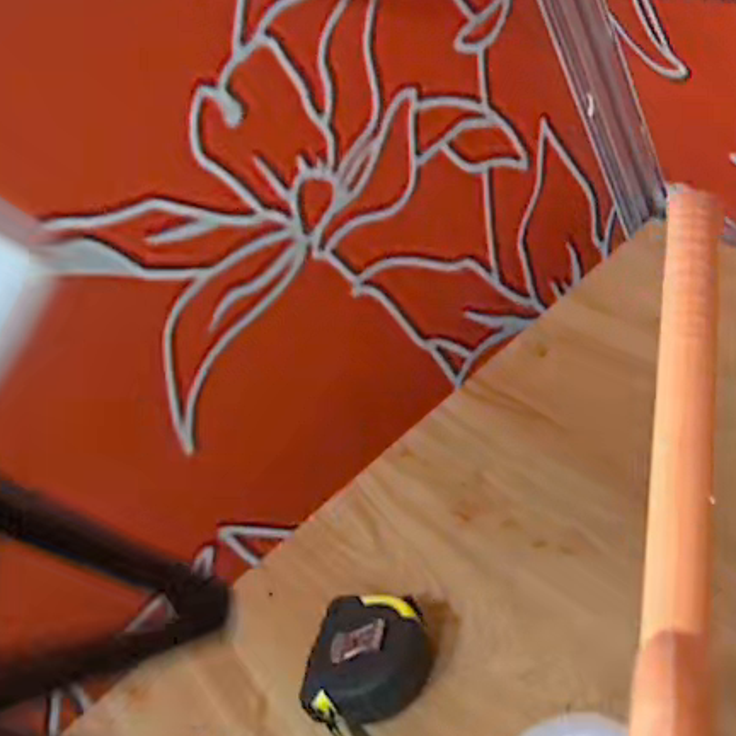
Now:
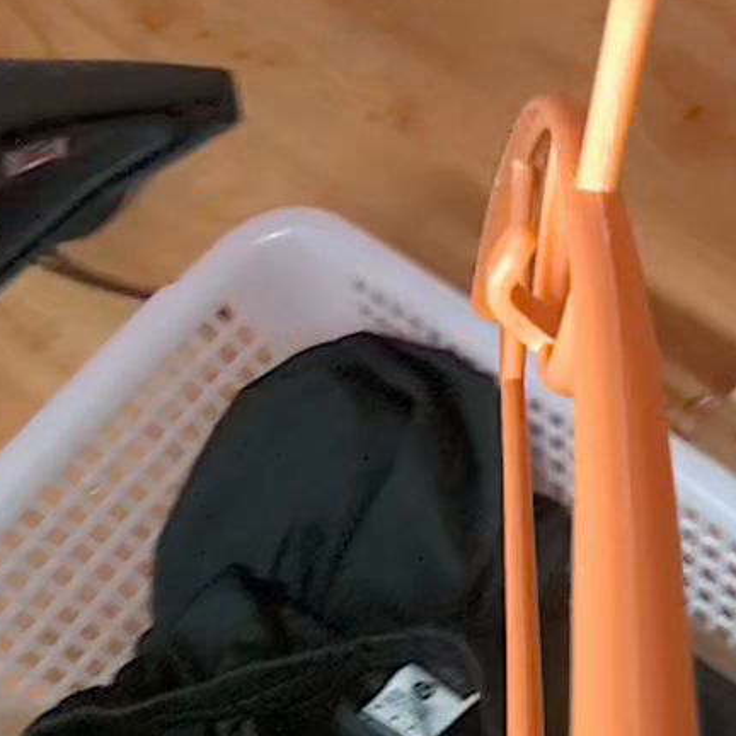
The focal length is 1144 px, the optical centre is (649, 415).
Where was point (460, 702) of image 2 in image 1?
out of view
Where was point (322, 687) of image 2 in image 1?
out of view
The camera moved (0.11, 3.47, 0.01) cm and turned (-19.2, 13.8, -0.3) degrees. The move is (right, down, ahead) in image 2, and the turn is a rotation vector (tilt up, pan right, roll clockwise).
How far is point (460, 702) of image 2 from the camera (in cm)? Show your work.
Match in image 1: out of view, so can't triangulate
Depth ≈ 40.4 cm
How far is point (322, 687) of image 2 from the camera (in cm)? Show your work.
Match in image 1: out of view, so can't triangulate
Depth ≈ 41.4 cm
